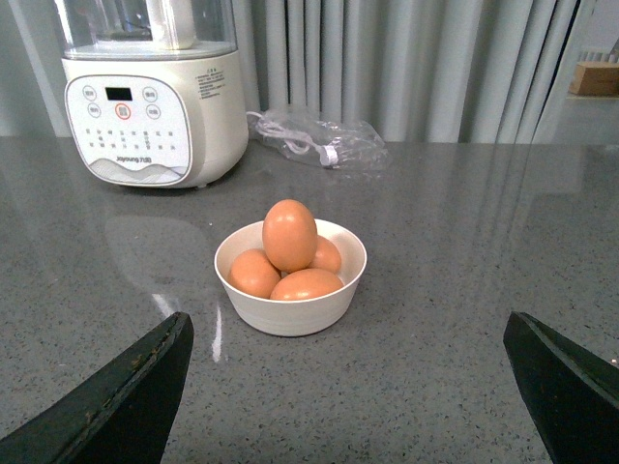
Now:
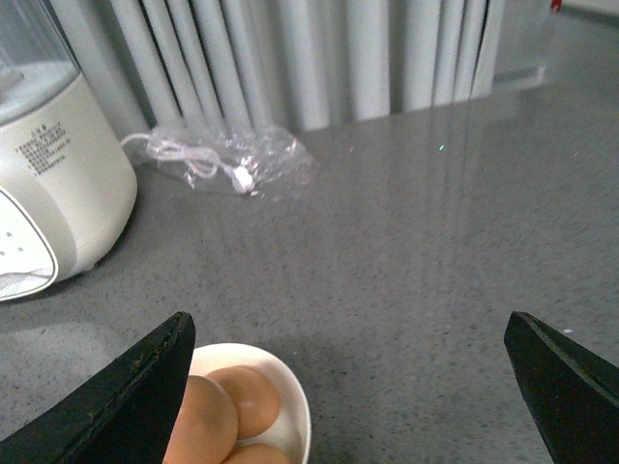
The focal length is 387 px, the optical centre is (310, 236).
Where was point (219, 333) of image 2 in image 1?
hidden
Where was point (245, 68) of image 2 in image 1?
[348, 79]
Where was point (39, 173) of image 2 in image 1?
[202, 98]
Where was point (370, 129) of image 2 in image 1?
[439, 148]
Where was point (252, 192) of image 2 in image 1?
[334, 166]
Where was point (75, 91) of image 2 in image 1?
[233, 58]
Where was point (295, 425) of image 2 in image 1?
[352, 271]
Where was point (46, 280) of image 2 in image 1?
[179, 177]
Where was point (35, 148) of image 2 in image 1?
[206, 80]
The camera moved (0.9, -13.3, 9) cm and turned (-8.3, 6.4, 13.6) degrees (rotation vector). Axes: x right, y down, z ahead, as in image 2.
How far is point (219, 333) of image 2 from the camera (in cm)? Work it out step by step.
In image 1: hidden, so can't triangulate
Depth ≈ 32.1 cm
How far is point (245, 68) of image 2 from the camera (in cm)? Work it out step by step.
In image 1: (348, 79)
Lens distortion: small
Corrected for the turn = (348, 79) rotated by (8.3, -6.4, -13.6) degrees = (258, 10)
Disparity in y = 10 − 68 = -58 px
Pixels from centre = 10 − 236 = -226 px
Depth = (focal length × move down − pixels from centre × move ahead) ÷ disparity = (387 × (-13.3) − (-226) × 9) ÷ (-58) = (-5147.1 − (-2034)) ÷ (-58) = -3113.1 ÷ (-58) = 53.7 cm
